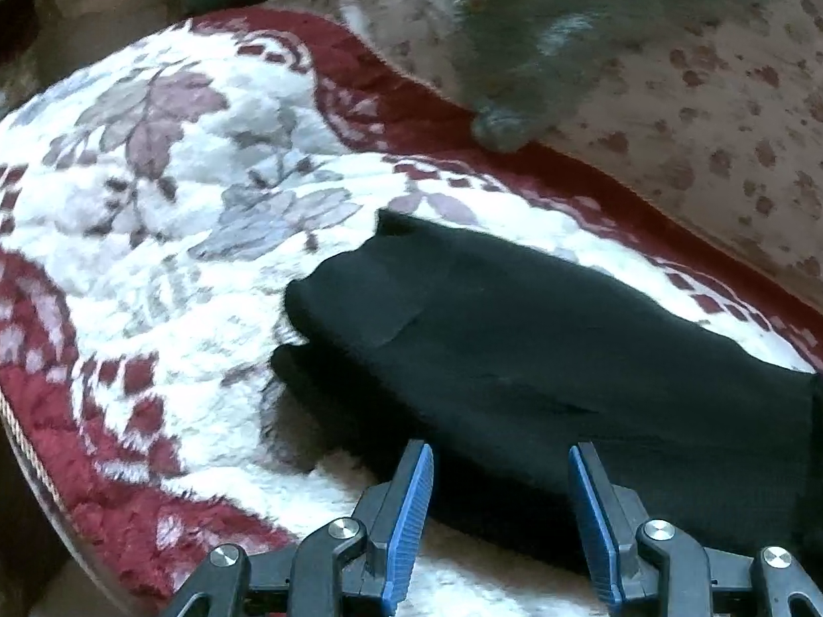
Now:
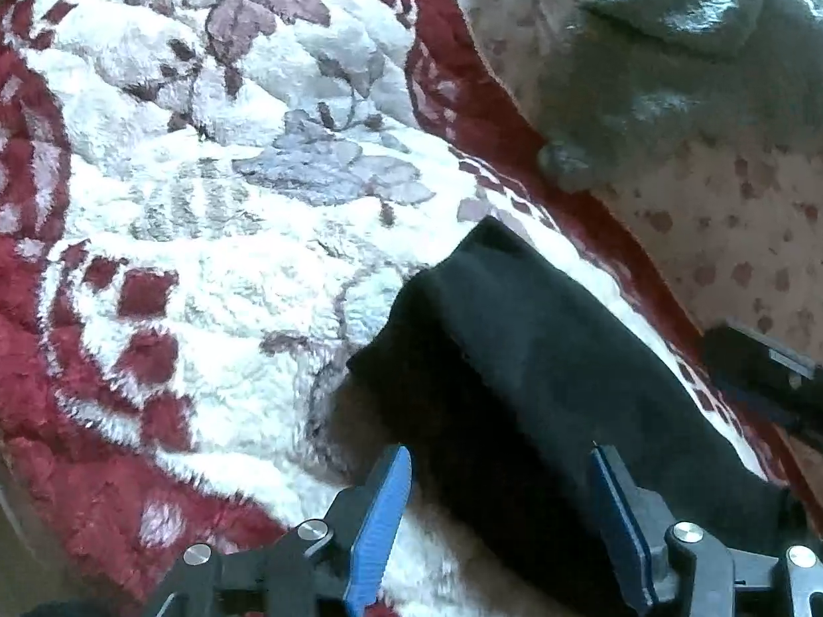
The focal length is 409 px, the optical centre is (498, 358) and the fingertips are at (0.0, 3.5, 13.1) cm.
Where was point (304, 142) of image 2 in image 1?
[245, 209]
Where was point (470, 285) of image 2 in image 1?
[340, 282]
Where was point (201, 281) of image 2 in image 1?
[174, 350]
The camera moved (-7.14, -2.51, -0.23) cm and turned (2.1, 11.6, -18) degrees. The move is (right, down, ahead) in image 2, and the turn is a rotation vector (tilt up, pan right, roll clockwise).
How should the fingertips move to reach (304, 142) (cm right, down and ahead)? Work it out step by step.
In image 1: (245, 209)
Lens distortion: too large to triangulate
Depth by eye ≈ 22.6 cm
Right of the camera ≈ -13.1 cm
Down from the camera ≈ -14.6 cm
Offset = (right, down, depth) − fingertips = (-13.1, -14.6, 22.6) − (0.0, 3.5, 13.1) = (-13.1, -18.1, 9.5) cm
Would closing now pinch that exact spot? no
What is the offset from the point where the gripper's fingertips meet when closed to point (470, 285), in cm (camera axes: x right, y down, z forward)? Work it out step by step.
In image 1: (340, 282)
Lens distortion: small
Corrected for the turn = (340, 282) rotated by (-2.1, -11.6, 18) degrees = (272, 228)
Shift in x = 272 − 470 = -198 px
Pixels from centre = 272 − 498 = -226 px
Depth = (focal length × move right − pixels from centre × move ahead) ÷ shift = (409 × (-7.14) − (-226) × (-0.23)) ÷ (-198) = (-2920.26 − 51.98) ÷ (-198) = -2972.24 ÷ (-198) = 15.0 cm
Right of the camera = (x − centre x) × depth ÷ focal length = (470 − 498) × 15.0 ÷ 409 = -1.0 cm
Down from the camera = (y − centre y) × depth ÷ focal length = (285 − 358) × 15.0 ÷ 409 = -2.7 cm
Offset = (right, down, depth) − fingertips = (-1.0, -2.7, 15.0) − (0.0, 3.5, 13.1) = (-1.0, -6.2, 1.9) cm
Would closing now pinch that exact spot? no
